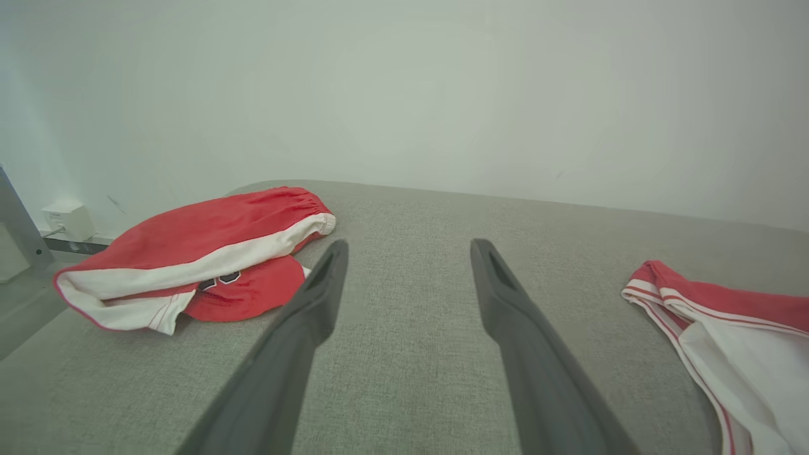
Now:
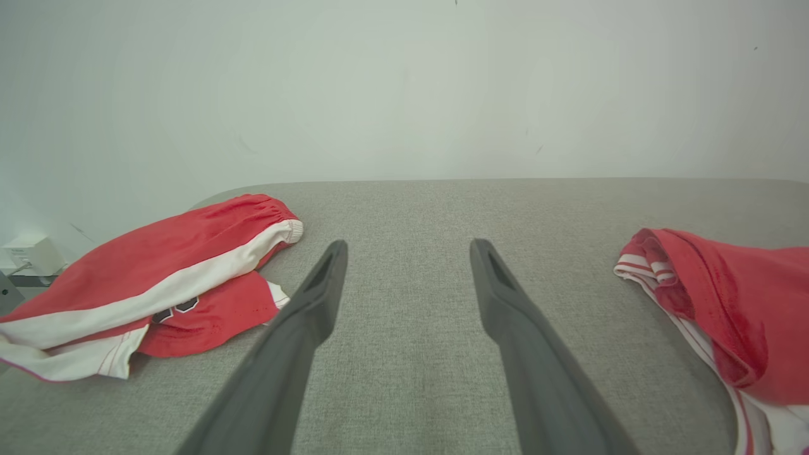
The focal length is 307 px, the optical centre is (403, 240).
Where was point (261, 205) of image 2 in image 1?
[300, 197]
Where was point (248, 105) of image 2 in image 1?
[289, 105]
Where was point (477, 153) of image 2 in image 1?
[500, 172]
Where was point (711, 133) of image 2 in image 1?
[731, 178]
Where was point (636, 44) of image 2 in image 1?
[664, 85]
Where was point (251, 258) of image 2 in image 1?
[289, 243]
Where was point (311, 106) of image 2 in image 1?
[348, 112]
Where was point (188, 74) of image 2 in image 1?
[238, 71]
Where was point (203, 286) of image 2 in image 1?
[245, 262]
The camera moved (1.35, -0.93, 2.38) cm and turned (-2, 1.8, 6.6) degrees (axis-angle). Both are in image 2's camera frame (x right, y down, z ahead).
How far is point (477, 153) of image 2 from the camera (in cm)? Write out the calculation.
In image 1: (500, 172)
Lens distortion: small
Without the rotation = (500, 172) rotated by (2, -1.8, -6.6) degrees = (481, 151)
Shift in x = 481 - 477 = 4 px, too small to triangulate
Estimated depth ≈ 60.2 cm
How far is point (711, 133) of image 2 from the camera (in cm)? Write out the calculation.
In image 1: (731, 178)
Lens distortion: too large to triangulate
Estimated depth ≈ 58.4 cm
